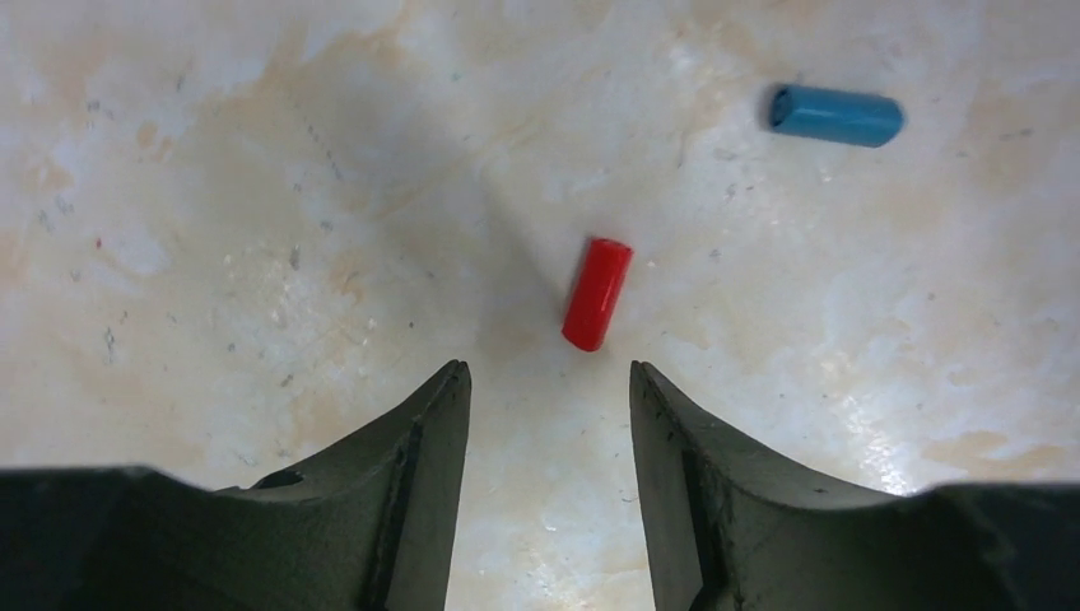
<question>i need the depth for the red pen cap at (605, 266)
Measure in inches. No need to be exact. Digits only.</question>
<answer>6</answer>
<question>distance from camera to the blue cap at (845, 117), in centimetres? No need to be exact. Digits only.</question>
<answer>14</answer>
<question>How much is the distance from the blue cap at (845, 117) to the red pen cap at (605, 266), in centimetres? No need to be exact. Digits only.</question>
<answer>7</answer>
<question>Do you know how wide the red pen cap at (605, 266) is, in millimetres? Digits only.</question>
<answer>12</answer>
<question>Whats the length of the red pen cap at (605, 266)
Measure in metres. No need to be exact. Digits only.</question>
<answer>0.03</answer>
